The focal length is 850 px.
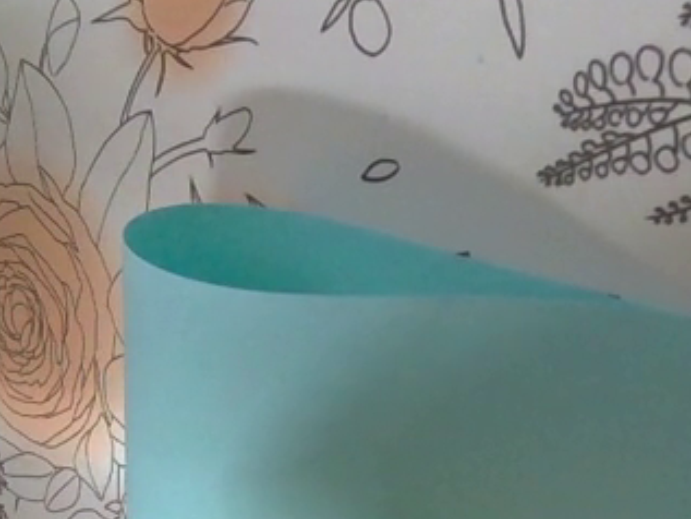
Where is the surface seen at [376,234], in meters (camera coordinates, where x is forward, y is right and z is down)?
(0.085, 0.003, -0.002)

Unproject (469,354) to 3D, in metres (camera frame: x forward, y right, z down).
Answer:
(0.078, 0.011, 0.009)

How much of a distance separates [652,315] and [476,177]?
0.066 feet

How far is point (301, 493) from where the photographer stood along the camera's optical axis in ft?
0.291

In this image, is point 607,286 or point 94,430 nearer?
point 607,286

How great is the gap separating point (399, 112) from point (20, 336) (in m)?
0.072

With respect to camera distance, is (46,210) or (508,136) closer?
(508,136)

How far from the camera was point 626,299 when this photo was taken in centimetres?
7.1

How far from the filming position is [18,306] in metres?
0.124

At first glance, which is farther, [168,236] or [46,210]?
[46,210]

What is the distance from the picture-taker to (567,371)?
7.3 centimetres

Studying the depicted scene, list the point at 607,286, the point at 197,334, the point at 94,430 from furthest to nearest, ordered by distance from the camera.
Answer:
the point at 94,430 → the point at 197,334 → the point at 607,286

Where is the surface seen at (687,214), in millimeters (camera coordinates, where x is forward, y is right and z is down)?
(67, 27, -4)

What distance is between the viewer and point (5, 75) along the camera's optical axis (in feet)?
0.390

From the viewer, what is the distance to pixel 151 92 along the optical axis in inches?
4.02

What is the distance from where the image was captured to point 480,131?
77 mm

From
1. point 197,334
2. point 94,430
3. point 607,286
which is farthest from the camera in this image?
point 94,430

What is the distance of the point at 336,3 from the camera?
0.085 m

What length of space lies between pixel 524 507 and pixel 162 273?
0.045 m

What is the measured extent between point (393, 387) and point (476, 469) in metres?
0.011

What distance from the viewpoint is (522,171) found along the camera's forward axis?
0.247 feet

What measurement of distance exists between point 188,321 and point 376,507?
2.8cm

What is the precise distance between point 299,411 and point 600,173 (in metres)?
0.038
